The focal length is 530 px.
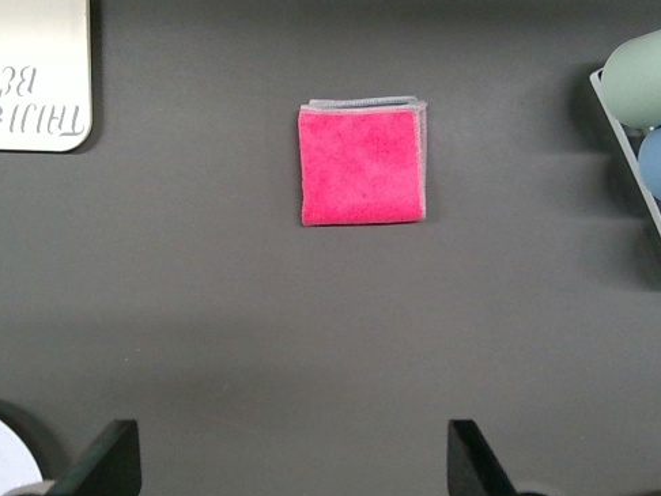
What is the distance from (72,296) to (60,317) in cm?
2.8

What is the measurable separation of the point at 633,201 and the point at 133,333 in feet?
1.743

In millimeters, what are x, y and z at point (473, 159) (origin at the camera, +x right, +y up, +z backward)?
(142, 87, -524)

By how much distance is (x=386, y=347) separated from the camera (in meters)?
0.552

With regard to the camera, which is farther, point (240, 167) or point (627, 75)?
point (240, 167)

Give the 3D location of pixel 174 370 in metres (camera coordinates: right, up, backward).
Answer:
(-0.169, -0.133, -0.566)

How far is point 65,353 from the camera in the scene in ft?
1.869

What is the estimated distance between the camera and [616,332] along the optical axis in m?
0.540

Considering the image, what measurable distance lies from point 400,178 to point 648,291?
0.907 feet

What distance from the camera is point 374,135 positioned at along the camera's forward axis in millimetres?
511

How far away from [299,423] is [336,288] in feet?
0.505

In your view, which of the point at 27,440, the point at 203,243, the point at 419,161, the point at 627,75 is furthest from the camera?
the point at 27,440

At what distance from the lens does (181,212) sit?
0.544 meters

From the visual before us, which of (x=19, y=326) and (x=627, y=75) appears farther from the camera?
(x=19, y=326)

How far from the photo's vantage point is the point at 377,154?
20.17 inches

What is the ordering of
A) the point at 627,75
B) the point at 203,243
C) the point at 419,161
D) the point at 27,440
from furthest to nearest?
the point at 27,440 → the point at 203,243 → the point at 419,161 → the point at 627,75

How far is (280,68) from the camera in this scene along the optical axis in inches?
20.52

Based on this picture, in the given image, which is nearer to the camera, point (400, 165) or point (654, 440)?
point (400, 165)

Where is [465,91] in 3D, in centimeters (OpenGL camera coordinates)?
(13.2, 15.3, -51.7)

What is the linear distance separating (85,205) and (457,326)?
410 millimetres

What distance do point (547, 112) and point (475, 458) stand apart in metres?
0.467

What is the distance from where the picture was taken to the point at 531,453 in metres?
0.560

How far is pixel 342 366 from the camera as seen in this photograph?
55.7 centimetres
